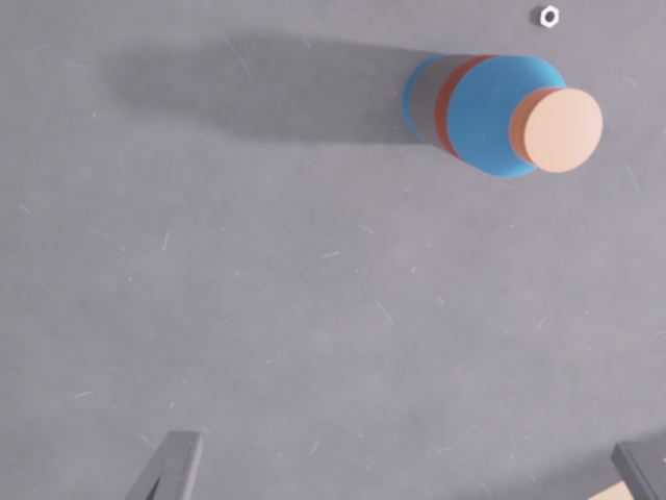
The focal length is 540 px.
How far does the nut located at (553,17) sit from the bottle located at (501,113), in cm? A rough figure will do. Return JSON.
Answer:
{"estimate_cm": 14}
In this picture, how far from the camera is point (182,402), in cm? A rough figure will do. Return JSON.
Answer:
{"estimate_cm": 36}
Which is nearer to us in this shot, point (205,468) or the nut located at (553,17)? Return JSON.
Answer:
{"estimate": "nut located at (553,17)"}
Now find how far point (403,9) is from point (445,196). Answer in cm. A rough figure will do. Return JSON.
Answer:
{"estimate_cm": 11}
